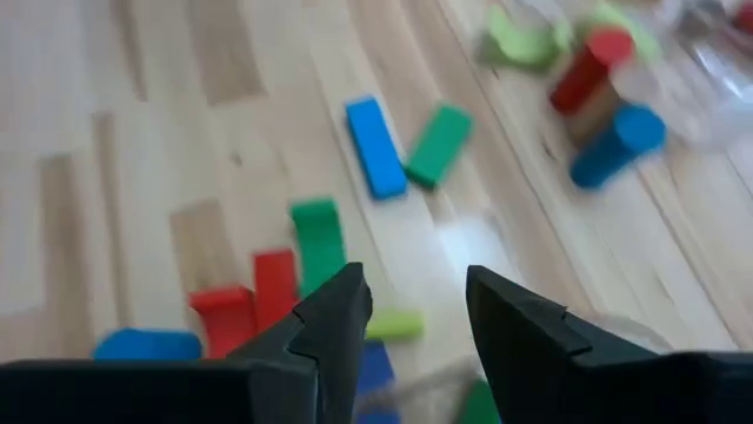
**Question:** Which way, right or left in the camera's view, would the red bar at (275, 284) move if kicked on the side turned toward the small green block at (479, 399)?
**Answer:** Left

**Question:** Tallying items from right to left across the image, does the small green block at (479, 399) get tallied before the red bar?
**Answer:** Yes

